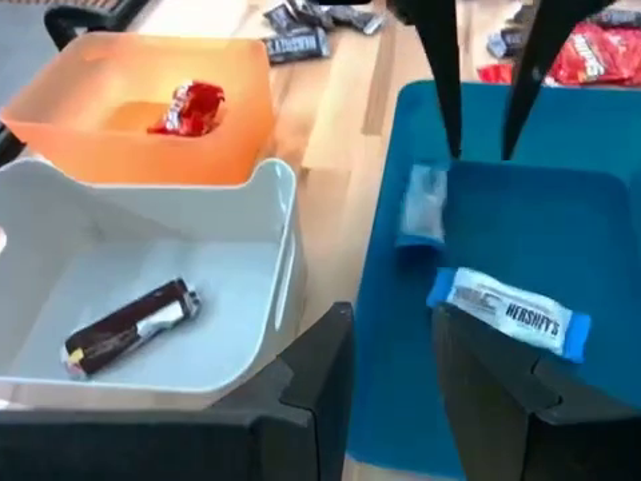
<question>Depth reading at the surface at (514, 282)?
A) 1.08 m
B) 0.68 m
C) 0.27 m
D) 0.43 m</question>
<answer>C</answer>
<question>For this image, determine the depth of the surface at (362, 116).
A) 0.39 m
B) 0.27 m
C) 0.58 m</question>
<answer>A</answer>
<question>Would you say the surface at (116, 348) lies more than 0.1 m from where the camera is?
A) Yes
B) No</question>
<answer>A</answer>
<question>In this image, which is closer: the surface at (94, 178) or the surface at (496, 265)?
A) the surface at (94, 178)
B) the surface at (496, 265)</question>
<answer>B</answer>
